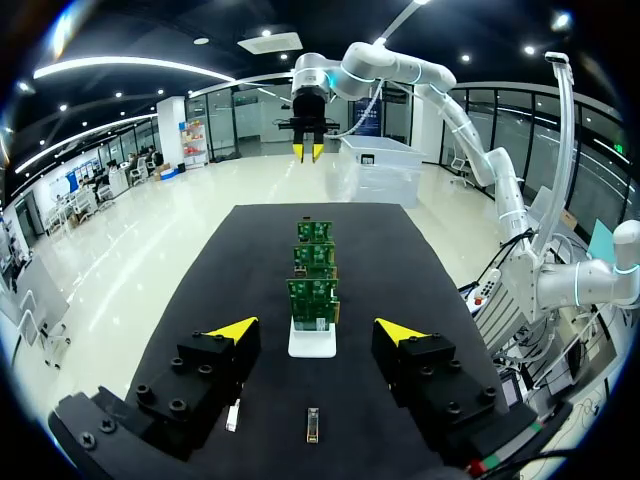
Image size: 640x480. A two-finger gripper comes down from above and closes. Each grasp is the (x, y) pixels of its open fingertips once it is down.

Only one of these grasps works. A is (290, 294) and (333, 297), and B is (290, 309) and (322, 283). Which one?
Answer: B

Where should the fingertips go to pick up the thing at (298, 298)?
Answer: [[284, 297], [341, 293]]

